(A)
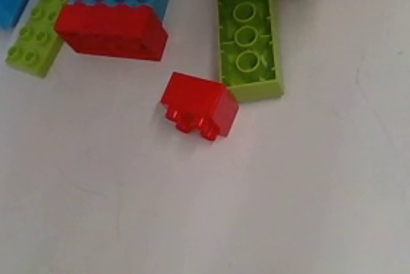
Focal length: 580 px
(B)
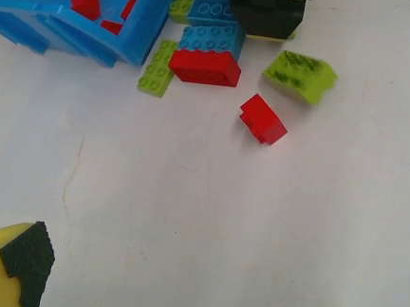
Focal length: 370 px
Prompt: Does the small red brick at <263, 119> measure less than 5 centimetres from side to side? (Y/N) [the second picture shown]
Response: Y

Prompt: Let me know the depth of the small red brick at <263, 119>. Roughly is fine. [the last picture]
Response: 30 centimetres

